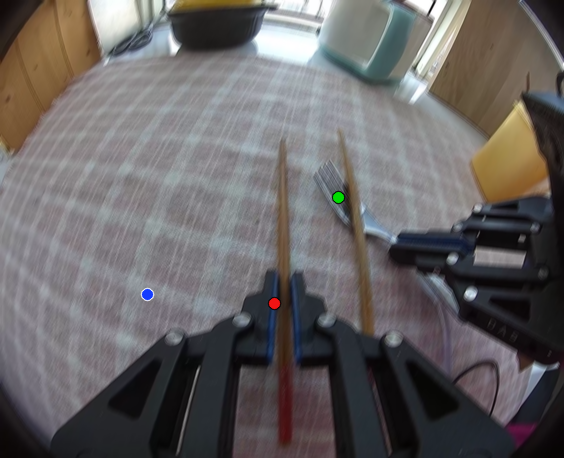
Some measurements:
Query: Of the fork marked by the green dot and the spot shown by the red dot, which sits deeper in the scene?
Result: The fork marked by the green dot is deeper.
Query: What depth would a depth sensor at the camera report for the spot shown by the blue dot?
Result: That's 11.0 cm.
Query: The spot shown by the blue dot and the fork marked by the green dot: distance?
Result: Roughly 14.7 cm in a straight line.
